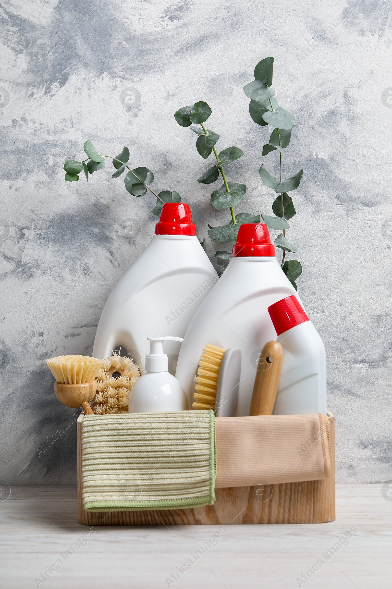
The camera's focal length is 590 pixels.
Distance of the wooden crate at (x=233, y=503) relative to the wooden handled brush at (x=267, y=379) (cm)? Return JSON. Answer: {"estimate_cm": 14.4}
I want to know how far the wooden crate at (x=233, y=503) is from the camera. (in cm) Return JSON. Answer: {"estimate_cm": 65.9}
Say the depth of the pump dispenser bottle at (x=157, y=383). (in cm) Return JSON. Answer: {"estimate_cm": 67.3}
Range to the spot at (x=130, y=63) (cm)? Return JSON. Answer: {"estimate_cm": 85.7}
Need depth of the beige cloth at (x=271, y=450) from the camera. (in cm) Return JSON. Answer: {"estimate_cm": 64.4}
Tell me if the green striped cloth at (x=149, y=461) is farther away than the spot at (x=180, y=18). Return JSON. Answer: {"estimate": false}
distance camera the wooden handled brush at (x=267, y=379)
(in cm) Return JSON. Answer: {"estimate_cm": 66.5}
